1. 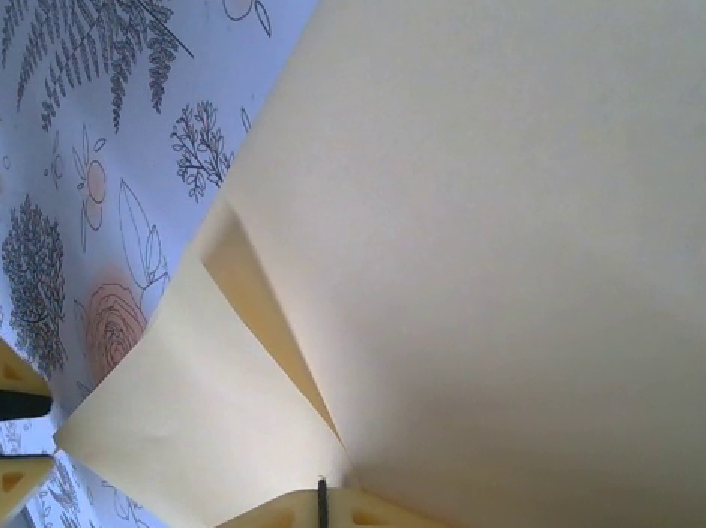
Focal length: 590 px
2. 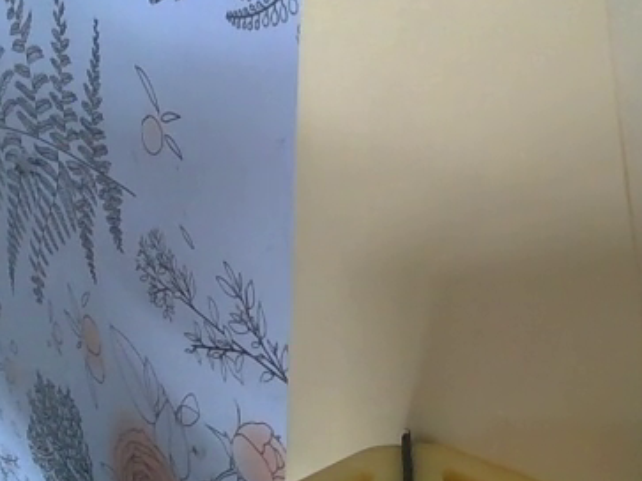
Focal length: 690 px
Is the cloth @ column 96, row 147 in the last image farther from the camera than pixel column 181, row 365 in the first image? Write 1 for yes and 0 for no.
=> 1
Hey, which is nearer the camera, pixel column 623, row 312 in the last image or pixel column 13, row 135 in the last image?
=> pixel column 623, row 312 in the last image
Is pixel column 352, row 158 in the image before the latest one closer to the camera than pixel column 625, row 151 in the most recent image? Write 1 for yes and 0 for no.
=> 0
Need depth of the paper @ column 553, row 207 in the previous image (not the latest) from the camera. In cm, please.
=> 6.6 cm
